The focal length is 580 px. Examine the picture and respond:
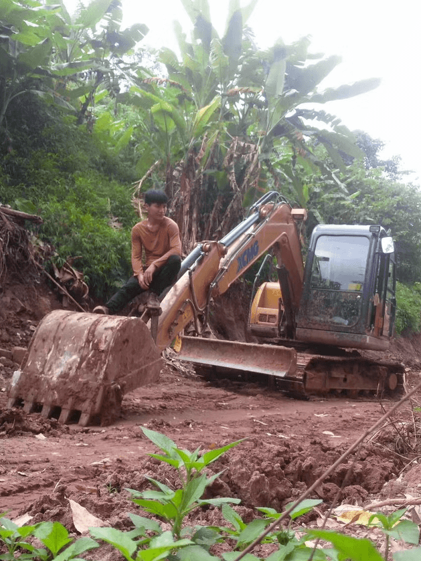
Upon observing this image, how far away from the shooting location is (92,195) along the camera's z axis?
11.5 metres

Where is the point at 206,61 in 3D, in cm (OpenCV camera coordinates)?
(-9, -461, 1238)

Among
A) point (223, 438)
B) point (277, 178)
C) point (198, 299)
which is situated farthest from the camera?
point (277, 178)

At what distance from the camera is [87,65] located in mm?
11790

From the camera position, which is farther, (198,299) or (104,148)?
(104,148)

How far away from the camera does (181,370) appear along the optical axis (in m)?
9.63

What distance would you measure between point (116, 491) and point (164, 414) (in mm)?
3399

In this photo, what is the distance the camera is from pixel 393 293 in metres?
9.81

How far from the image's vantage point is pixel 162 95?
13.3 metres

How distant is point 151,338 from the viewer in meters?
5.65

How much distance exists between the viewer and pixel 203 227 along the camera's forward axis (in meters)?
12.6

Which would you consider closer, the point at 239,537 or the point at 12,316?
the point at 239,537

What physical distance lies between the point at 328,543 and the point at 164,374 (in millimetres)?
7264

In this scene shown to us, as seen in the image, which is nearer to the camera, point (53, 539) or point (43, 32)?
point (53, 539)

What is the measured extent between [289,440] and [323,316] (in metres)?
4.50

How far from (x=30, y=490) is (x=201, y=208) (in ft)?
32.5

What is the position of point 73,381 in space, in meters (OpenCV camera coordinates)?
(-1.23, 0.91, 5.15)

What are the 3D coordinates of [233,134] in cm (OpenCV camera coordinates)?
(53, -338, 1348)

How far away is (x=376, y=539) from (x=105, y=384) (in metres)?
3.43

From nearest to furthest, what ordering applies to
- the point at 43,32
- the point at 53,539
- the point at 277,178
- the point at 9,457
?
the point at 53,539
the point at 9,457
the point at 43,32
the point at 277,178

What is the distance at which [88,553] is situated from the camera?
167cm

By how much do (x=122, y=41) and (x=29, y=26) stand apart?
2884mm

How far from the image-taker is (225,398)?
7778 mm
